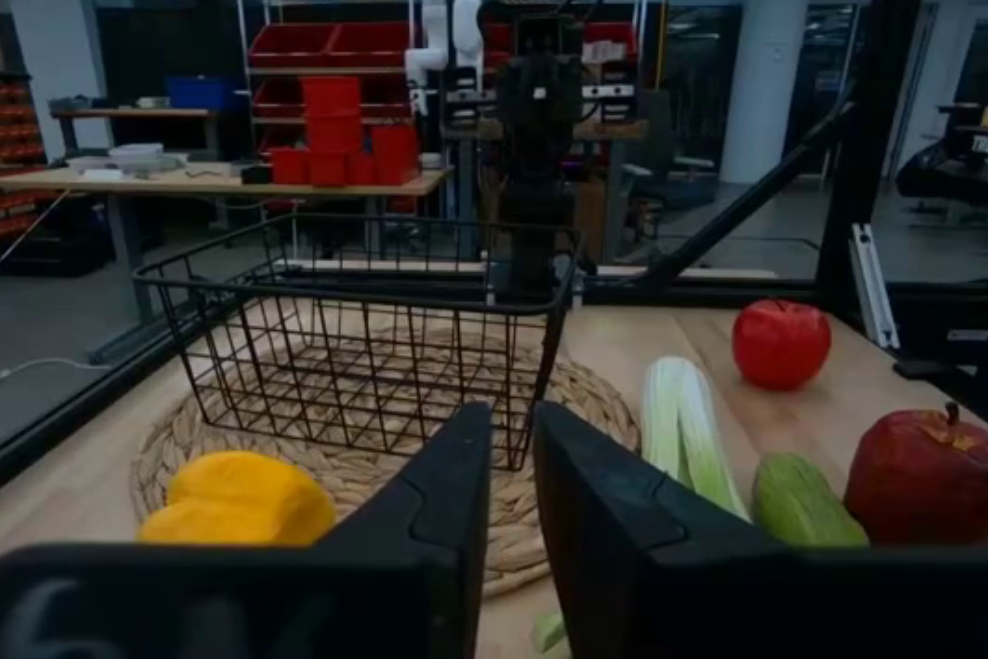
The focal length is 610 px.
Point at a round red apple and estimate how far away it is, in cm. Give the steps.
Location: (782, 326)
Edges: (781, 300), (781, 390)
Size in the image = 390 - 300 = 90 px
True size ~ 7.9 cm
Distance from the camera = focal length * true size / size in the image = 610 * 7.9 / 90 = 53.5 cm
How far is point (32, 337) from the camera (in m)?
2.841
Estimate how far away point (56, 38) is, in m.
4.324
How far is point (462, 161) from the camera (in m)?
2.419
